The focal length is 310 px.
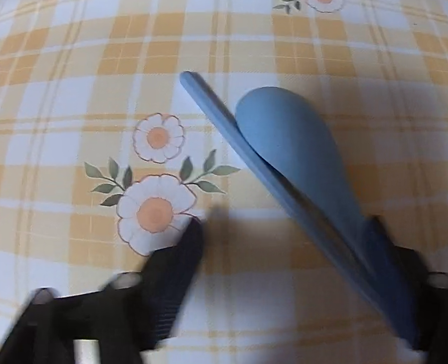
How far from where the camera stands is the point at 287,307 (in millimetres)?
125

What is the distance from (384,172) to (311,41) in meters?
0.09

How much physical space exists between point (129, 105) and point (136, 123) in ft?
0.04

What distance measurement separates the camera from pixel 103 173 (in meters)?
0.15

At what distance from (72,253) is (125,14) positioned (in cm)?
14.8

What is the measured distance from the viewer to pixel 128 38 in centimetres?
17.0

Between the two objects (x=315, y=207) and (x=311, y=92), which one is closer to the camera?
(x=315, y=207)

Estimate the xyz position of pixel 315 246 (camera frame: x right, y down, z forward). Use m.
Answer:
(0.040, 0.030, 0.132)

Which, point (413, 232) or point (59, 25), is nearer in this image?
point (413, 232)

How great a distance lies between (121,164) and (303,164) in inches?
3.43

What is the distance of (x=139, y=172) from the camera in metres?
0.14

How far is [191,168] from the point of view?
0.14 meters

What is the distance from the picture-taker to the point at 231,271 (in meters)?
0.13

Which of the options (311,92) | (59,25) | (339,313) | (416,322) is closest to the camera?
(416,322)

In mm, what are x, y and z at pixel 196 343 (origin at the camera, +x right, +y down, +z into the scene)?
(-15, 71, 122)

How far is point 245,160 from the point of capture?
145 millimetres

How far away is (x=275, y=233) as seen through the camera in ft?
0.44
